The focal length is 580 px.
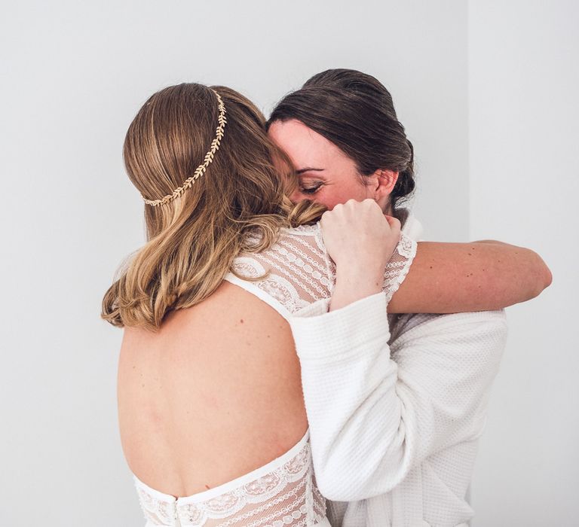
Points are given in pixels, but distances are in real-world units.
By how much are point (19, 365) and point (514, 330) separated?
1.59 meters

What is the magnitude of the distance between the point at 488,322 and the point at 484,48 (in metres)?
1.28

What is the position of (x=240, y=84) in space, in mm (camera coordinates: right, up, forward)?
(-146, 539, 1749)

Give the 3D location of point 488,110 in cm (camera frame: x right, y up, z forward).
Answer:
(69, 53, 203)

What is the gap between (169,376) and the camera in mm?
979

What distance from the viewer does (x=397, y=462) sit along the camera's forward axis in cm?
97

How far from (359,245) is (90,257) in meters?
0.98

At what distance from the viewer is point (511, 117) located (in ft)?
6.48

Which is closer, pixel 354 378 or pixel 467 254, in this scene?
pixel 354 378

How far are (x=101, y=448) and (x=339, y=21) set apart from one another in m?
1.50

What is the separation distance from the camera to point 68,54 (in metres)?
1.58

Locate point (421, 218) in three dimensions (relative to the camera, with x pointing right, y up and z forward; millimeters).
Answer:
(461, 156, 2027)

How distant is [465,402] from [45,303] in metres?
1.15

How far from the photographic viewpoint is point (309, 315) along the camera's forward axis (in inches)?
36.6

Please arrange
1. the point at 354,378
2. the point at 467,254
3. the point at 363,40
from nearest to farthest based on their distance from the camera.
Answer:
the point at 354,378 → the point at 467,254 → the point at 363,40

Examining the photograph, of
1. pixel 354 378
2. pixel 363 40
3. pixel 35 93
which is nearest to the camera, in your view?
pixel 354 378

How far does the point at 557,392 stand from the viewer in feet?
6.40

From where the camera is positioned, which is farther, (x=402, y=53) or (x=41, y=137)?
(x=402, y=53)

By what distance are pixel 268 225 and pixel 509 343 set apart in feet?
4.46

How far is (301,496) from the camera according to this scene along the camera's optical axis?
1009mm

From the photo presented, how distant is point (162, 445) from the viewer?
1022 mm

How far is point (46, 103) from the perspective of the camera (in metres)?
1.58

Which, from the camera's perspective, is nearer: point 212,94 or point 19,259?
point 212,94
